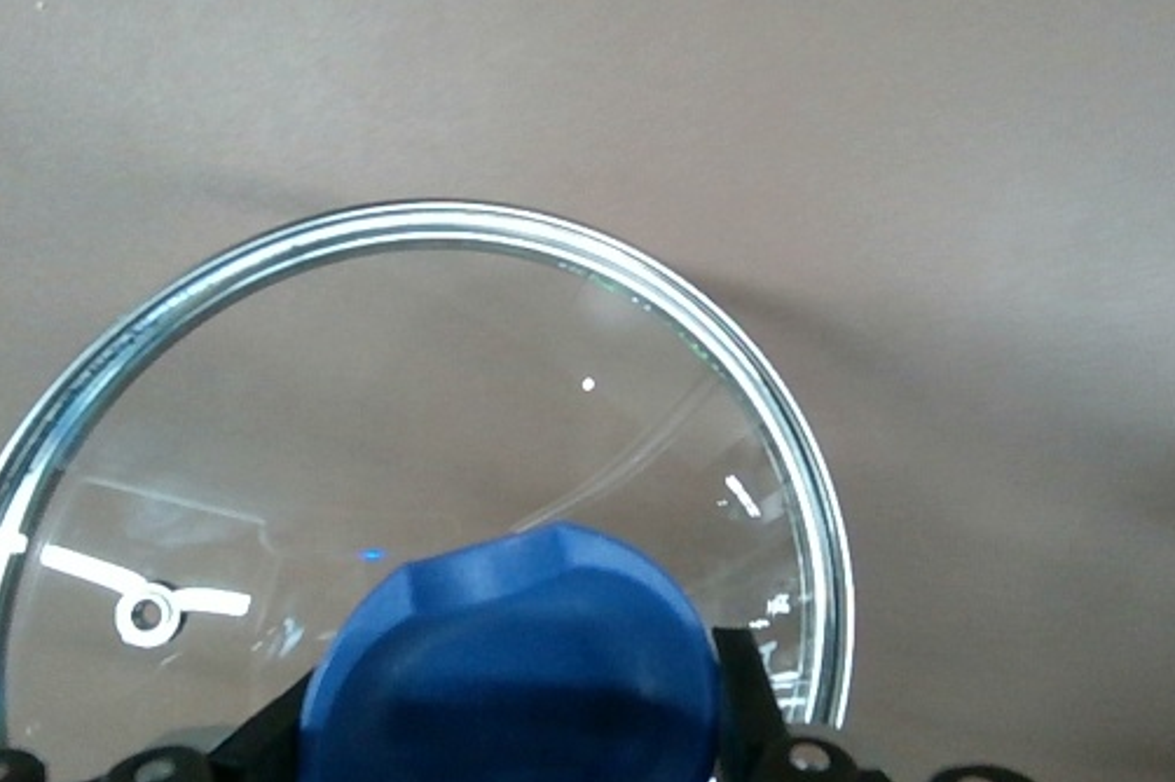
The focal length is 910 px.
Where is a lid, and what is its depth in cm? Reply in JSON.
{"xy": [378, 387], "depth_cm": 30.1}
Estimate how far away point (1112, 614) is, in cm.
32.3
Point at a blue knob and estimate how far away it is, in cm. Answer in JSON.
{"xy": [509, 726], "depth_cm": 12.7}
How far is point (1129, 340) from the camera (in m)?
0.309
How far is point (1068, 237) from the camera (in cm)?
30.3
